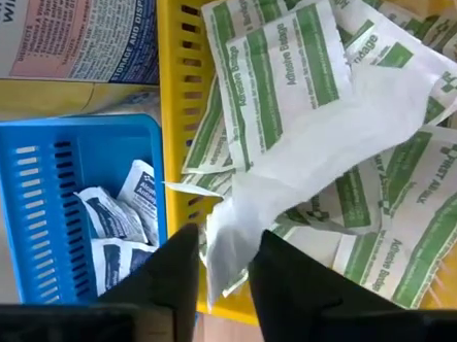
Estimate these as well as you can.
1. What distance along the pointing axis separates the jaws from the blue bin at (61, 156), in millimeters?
121 millimeters
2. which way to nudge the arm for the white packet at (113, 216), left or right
left
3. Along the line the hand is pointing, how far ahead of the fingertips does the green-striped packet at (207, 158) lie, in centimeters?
3.7 centimeters
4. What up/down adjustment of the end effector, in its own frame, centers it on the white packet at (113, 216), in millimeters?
44 millimeters down
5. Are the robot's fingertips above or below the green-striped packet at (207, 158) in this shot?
below
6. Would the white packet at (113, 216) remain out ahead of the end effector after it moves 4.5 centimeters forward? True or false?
true
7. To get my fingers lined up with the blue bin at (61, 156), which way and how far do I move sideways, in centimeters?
10.2 centimeters left
